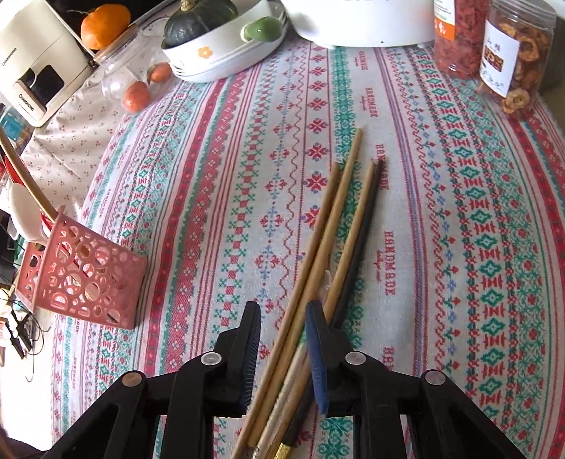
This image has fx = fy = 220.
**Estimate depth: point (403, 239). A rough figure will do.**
Roughly 15 cm

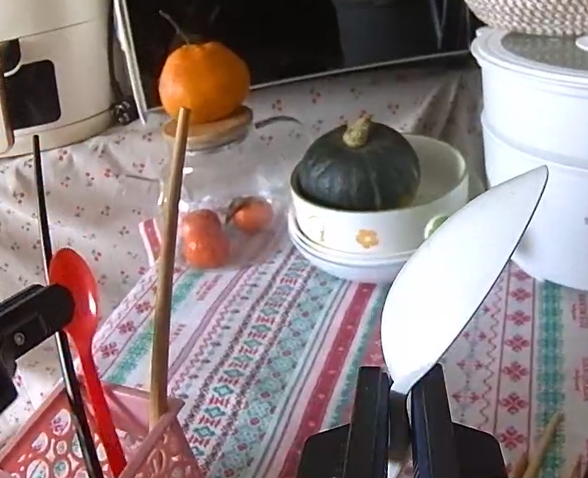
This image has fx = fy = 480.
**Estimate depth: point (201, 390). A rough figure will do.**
Roughly 40 cm

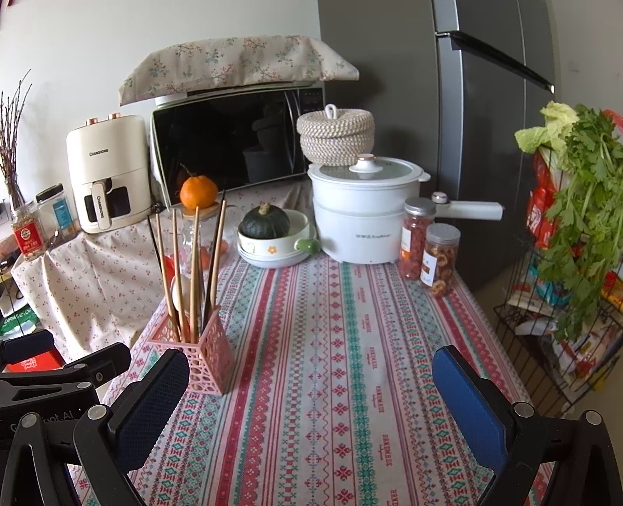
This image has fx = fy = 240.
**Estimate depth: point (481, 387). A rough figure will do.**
Roughly 8 cm

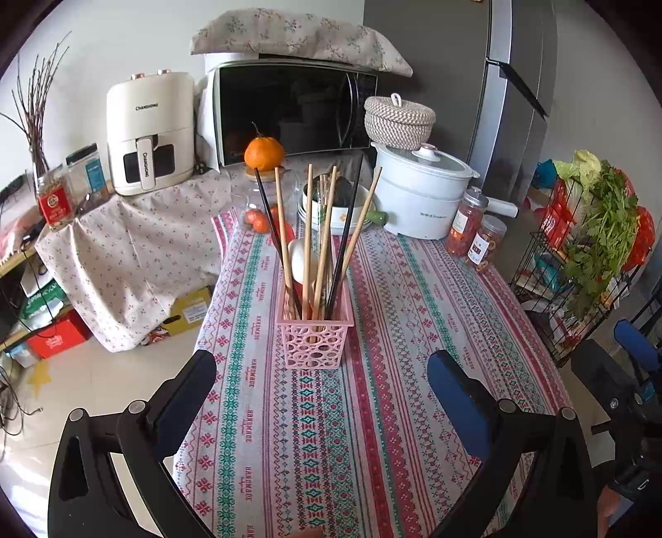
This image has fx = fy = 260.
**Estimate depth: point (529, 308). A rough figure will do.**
Roughly 52 cm

